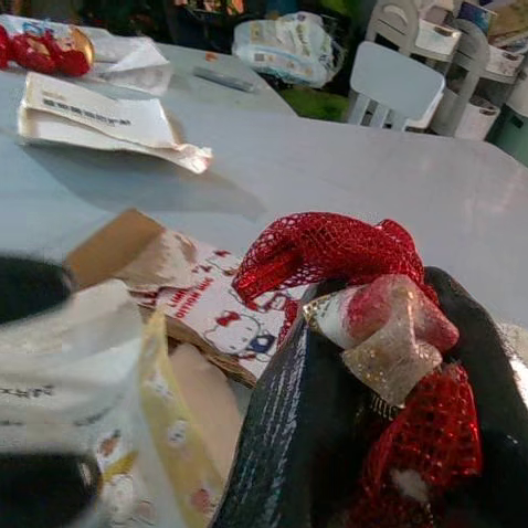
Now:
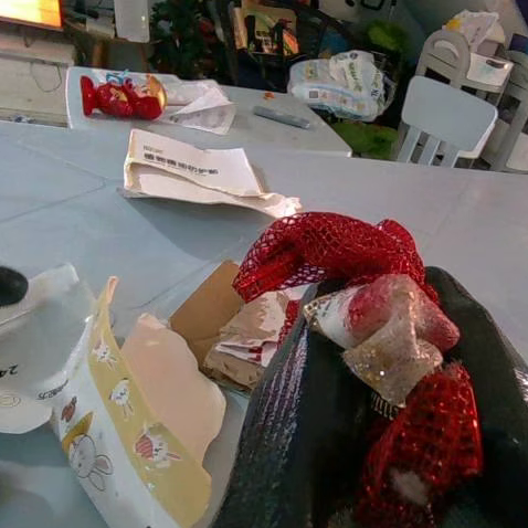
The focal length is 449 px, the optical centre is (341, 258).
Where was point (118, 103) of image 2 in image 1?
[38, 56]
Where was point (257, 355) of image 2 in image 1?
[153, 300]
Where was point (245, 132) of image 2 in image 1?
[184, 93]
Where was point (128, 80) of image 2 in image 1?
[49, 31]
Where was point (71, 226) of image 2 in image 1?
out of view
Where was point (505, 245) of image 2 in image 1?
[431, 204]
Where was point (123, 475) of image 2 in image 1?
out of view
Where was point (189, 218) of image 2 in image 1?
[93, 167]
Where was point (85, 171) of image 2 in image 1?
out of view
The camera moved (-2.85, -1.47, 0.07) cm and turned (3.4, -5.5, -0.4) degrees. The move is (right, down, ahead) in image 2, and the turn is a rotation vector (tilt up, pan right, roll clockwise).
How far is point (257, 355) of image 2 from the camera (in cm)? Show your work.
Match in image 1: (153, 300)
Lens distortion: small
With the camera's turn undone = (153, 300) rotated by (-3.4, 5.5, 0.4) degrees = (200, 324)
Parallax in x = 200 - 257 = -57 px
Pixels from centre = 200 - 341 = -141 px
Depth = (focal length * move right - pixels from centre * move ahead) / parallax = (449 * (-2.85) - (-141) * 0.07) / (-57) = (-1279.65 - (-9.87)) / (-57) = -1269.78 / (-57) = 22.3 cm
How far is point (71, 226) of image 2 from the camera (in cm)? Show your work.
Match in image 1: out of view, so can't triangulate
Depth: about 27.7 cm
